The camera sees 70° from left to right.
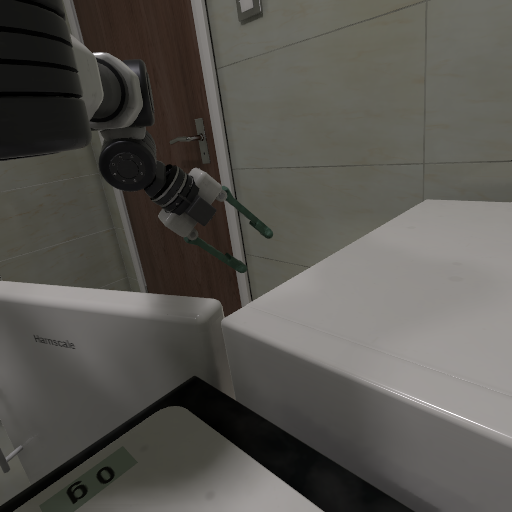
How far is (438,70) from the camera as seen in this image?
0.714 m

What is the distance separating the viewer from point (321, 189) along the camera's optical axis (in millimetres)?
997

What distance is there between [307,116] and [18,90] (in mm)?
865

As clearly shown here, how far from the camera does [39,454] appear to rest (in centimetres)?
71.3

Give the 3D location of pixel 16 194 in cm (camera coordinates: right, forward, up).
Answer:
(-110.7, 169.9, 28.4)

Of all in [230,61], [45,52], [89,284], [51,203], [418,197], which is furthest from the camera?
[89,284]

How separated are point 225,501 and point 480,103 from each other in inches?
30.22

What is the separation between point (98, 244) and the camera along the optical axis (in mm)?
2001

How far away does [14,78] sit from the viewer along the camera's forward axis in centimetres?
17.0

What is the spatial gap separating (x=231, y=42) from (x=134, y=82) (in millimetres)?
774

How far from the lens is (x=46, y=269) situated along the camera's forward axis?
183.5 centimetres

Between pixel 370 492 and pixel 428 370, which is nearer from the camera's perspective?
pixel 370 492

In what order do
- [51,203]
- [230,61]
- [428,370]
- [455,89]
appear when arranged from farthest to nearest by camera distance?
[51,203], [230,61], [455,89], [428,370]

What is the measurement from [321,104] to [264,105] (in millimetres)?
193

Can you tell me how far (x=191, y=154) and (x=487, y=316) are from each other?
3.883 ft

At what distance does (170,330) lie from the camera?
43.0 cm

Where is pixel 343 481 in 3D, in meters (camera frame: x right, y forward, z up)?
(0.060, 0.250, -0.153)

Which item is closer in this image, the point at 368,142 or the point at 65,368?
the point at 65,368

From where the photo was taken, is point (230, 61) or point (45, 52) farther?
point (230, 61)

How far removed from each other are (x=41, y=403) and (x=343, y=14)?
3.204 feet

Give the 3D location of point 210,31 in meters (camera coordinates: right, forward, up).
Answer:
(-0.138, 1.114, 0.681)

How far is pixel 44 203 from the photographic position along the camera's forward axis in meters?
1.786

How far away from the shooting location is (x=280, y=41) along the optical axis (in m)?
0.934
